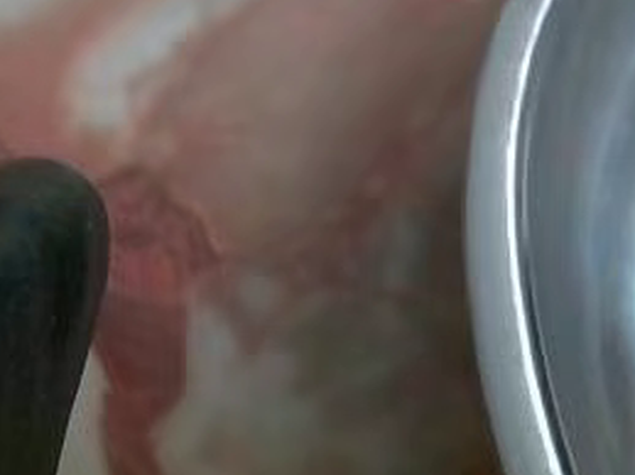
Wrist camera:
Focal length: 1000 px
(1) Where along the depth axis is the point at column 280, row 466, counting from the camera, in inches?
Solution: 4.6 inches from the camera.
(2) quick q: the point at column 359, row 84 under 2.9 inches from the cam? Reply YES or NO.
Solution: NO
(3) How do the point at column 28, row 150 and the point at column 518, row 47 compare, which is closer to the camera?
Solution: Should be the point at column 518, row 47.
